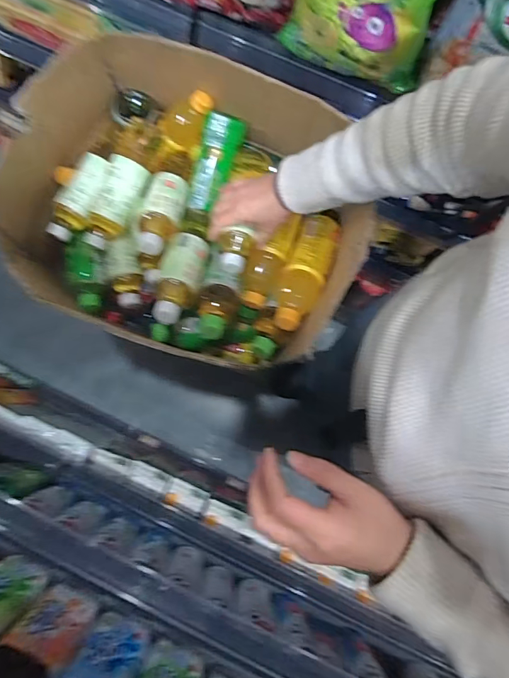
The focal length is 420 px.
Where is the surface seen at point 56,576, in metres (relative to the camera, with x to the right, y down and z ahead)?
(-0.237, 0.282, 0.512)

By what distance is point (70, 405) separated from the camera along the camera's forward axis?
1201 millimetres

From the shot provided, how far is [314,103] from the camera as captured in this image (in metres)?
0.57

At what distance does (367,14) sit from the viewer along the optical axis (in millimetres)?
424

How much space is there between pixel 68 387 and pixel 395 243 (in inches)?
39.82

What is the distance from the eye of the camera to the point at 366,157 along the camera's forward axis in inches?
17.32

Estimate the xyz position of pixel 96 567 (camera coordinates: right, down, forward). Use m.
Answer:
(-0.203, 0.290, 0.550)

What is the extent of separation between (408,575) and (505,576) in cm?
6.4

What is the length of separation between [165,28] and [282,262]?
14.74 inches

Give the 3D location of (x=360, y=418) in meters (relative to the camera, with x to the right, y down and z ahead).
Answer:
(0.106, 0.080, 0.435)

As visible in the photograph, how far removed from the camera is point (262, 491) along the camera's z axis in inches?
13.38

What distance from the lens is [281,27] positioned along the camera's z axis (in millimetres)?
518

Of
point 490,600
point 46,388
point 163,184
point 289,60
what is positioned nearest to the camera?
point 490,600

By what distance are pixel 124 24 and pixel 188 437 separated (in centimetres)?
103.8

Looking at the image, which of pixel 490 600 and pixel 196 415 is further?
pixel 196 415

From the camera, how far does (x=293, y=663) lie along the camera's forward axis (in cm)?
54.6

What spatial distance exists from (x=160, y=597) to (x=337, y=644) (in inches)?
14.08

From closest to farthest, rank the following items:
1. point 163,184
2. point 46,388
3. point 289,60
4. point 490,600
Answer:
point 490,600
point 289,60
point 163,184
point 46,388

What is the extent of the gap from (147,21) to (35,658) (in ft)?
2.53

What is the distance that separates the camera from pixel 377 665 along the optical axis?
28.13 inches

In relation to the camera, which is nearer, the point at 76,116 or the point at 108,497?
the point at 76,116

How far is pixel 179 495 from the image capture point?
0.98 meters

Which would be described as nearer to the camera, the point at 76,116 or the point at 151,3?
the point at 151,3
